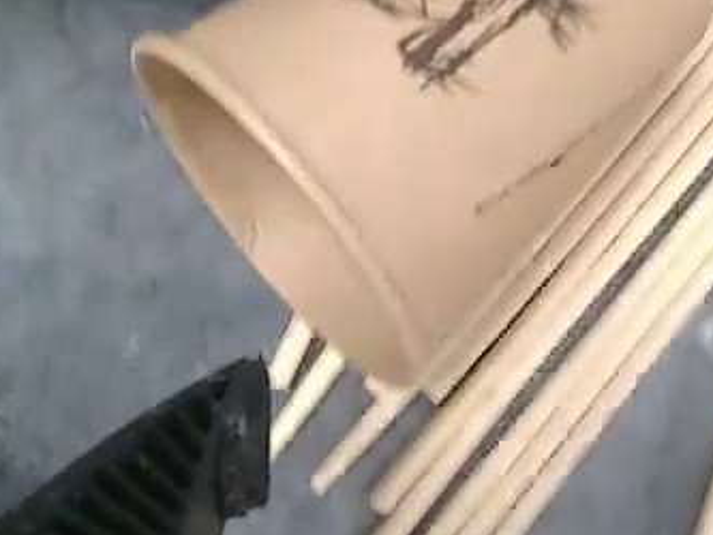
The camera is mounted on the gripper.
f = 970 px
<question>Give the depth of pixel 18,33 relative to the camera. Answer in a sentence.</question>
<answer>Along the camera's viewing axis, pixel 18,33 is 20.0 centimetres out.</answer>
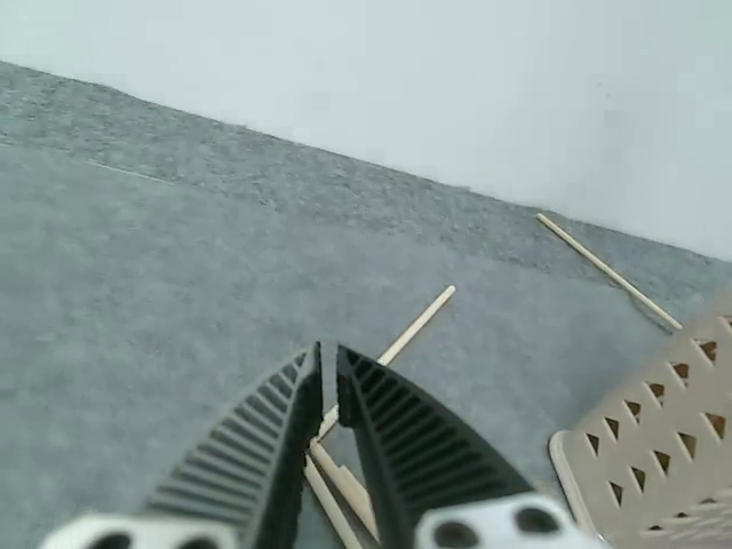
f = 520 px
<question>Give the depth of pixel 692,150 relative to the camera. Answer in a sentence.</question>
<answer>Along the camera's viewing axis, pixel 692,150 is 48.6 centimetres out.</answer>
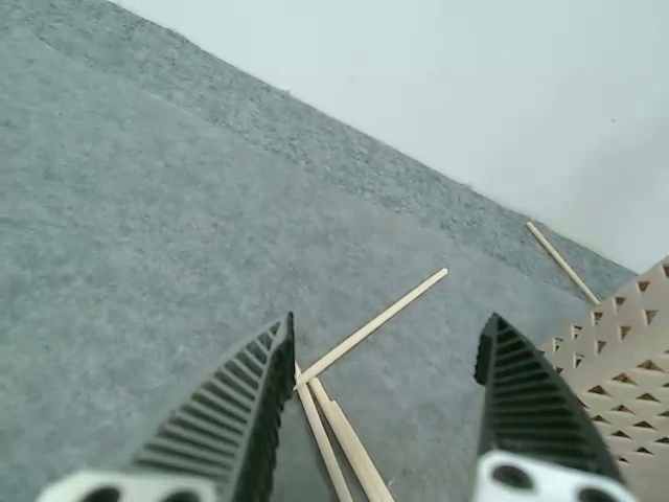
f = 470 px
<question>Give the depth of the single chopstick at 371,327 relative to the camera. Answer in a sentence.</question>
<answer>Along the camera's viewing axis, the single chopstick at 371,327 is 25.3 centimetres out.</answer>
